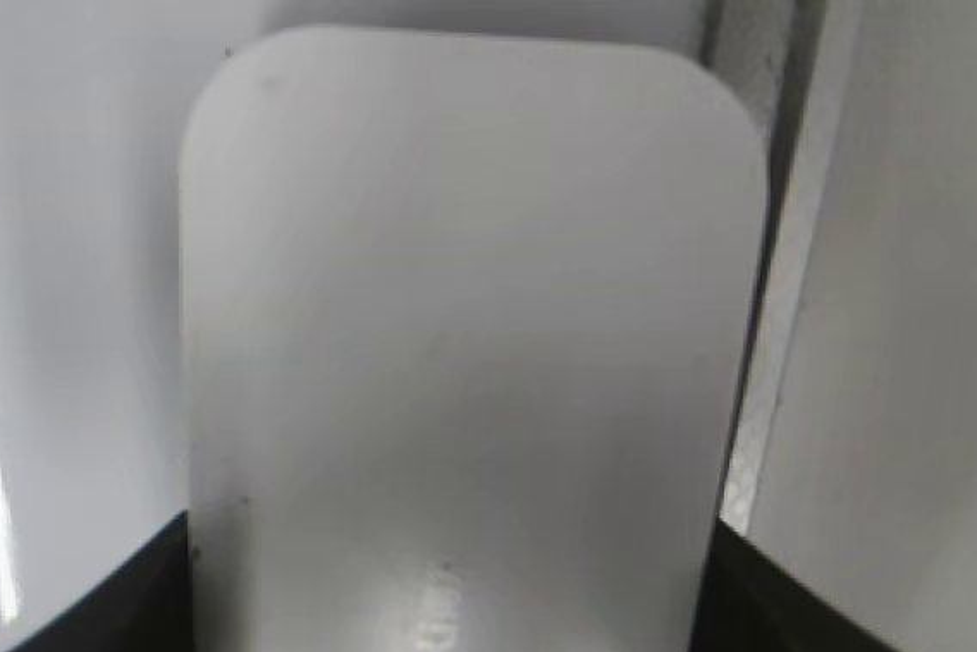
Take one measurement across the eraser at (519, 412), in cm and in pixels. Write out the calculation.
Real size ≈ 5.9 cm
Opposite edges: (190, 412), (731, 412)
Size in pixels = 731 - 190 = 541 px
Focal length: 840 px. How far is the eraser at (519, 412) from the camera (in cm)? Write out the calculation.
Distance = focal length * real size / size in pixels = 840 * 5.9 / 541 = 9.2 cm
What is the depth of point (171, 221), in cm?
12.4
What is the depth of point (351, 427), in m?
0.092
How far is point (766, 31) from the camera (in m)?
0.106
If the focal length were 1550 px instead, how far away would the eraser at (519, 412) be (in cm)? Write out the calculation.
Distance = focal length * real size / size in pixels = 1550 * 5.9 / 541 = 16.9 cm
